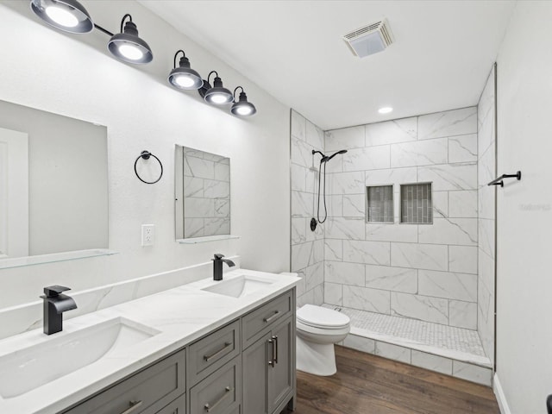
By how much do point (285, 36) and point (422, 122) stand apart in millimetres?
2225

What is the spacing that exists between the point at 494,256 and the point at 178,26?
2.77 meters

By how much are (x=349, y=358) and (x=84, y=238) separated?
2552 mm

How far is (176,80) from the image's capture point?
1683 mm

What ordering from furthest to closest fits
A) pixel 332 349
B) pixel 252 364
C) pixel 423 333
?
pixel 423 333 > pixel 332 349 > pixel 252 364

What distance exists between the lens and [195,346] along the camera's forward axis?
3.81ft

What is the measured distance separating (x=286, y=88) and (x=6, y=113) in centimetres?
209

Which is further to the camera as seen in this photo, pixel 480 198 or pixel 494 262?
pixel 480 198

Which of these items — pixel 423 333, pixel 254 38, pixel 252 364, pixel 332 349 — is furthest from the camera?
pixel 423 333

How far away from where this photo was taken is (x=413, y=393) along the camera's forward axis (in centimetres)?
224

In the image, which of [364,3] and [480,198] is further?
[480,198]

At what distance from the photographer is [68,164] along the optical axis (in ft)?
4.25

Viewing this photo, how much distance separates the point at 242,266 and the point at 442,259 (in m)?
2.34

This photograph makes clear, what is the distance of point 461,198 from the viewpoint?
3137mm

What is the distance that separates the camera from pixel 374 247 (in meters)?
3.61

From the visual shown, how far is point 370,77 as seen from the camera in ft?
8.04

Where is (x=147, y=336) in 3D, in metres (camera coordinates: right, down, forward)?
(-0.54, 0.54, 1.18)

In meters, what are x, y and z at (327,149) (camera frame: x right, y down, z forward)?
(0.72, -0.80, 3.96)

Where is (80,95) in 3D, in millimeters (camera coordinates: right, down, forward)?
(-928, -531, 1346)

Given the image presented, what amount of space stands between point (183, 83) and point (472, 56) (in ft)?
6.92

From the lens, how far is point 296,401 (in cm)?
211

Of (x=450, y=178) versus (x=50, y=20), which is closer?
(x=50, y=20)

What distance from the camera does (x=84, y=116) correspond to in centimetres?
136
